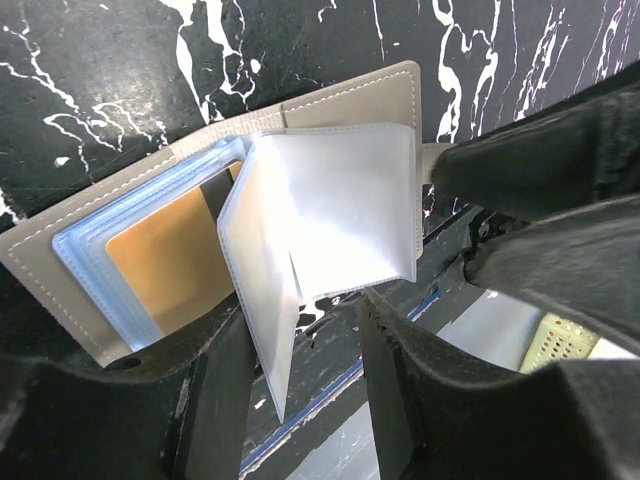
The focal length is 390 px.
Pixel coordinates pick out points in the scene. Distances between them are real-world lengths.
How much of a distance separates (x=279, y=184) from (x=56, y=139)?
0.078 metres

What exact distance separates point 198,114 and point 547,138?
0.117m

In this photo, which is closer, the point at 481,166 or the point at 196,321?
the point at 196,321

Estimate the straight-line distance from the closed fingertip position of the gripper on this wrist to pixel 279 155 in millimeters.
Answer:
55

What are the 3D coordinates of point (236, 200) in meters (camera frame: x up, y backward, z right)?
(0.013, -0.117, -0.023)

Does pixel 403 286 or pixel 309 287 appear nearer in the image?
pixel 309 287

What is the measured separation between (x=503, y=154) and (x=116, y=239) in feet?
0.425

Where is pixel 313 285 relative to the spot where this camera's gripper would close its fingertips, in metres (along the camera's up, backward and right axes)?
(-0.002, -0.043, 0.002)

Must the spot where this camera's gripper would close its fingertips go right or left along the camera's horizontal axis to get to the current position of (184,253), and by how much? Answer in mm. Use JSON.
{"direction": "left", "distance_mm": 44}

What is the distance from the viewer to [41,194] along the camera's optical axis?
0.373 ft

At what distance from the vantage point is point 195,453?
0.071 meters

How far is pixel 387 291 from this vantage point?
283 mm

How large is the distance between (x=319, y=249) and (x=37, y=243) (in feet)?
0.353

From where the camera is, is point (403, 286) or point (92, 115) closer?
point (92, 115)

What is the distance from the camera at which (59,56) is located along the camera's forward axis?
104 mm

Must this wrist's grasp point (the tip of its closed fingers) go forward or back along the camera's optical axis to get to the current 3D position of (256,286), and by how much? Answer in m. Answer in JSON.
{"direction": "back", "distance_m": 0.022}

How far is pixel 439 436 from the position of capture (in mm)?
57

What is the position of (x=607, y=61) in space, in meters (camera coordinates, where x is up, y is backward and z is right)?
(0.180, -0.385, 0.293)

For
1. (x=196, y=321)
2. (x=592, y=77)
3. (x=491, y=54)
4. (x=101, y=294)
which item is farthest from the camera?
(x=592, y=77)

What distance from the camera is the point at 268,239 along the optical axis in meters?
0.146

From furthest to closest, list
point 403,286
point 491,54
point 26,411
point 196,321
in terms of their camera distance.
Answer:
point 403,286, point 491,54, point 196,321, point 26,411

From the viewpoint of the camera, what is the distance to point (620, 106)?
12.1 centimetres

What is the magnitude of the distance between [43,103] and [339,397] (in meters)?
0.256

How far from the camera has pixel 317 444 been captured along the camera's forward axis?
0.300 m

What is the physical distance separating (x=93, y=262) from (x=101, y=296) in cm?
1.3

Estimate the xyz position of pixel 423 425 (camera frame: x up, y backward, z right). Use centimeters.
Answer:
(-2.9, -6.2, 1.8)

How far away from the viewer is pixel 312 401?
272 mm
